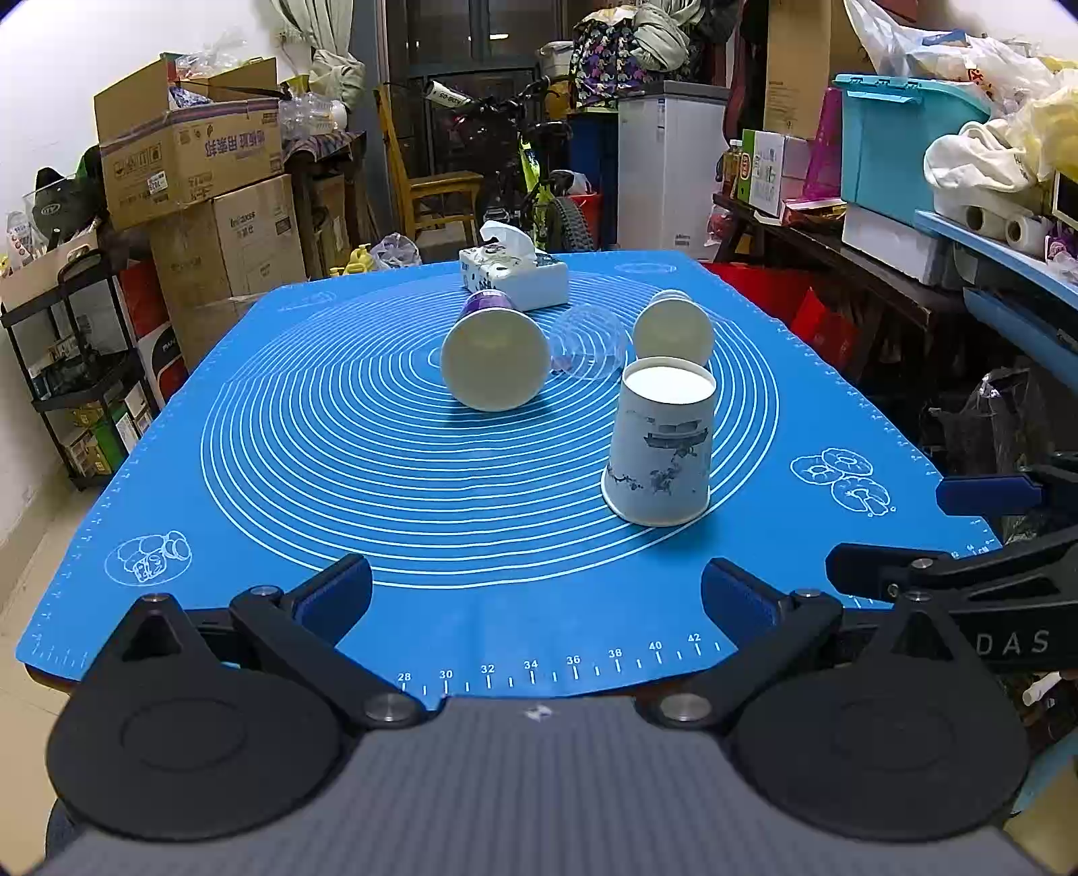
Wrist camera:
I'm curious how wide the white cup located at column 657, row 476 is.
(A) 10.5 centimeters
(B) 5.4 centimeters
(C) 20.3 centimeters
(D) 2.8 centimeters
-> (B) 5.4 centimeters
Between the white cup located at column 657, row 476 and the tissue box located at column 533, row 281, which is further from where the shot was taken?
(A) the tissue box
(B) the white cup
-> (A) the tissue box
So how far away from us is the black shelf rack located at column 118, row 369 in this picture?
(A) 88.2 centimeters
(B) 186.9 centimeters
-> (A) 88.2 centimeters
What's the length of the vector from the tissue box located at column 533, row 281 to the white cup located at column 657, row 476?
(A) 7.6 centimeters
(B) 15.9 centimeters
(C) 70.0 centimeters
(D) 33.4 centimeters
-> (D) 33.4 centimeters
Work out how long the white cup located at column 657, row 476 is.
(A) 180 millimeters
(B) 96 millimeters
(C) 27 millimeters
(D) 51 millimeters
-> (B) 96 millimeters
